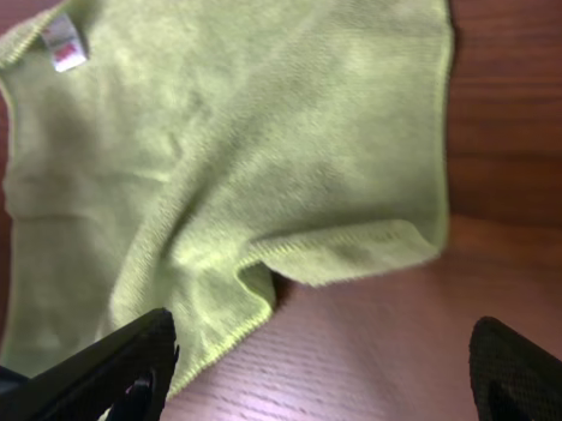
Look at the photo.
[request] How far from the camera would you say the yellow-green terry cloth located at (227, 152) is?
[reply] 192 mm.
[request] Measure how far the yellow-green terry cloth located at (227, 152) and the small white tag located at (59, 35) are from each other.
[reply] 169 mm.
[request] Quick check: the small white tag located at (59, 35) wider than 50 mm?
[reply] No.
[request] From this vantage point, how far off is the small white tag located at (59, 35)?
[reply] 258 mm.
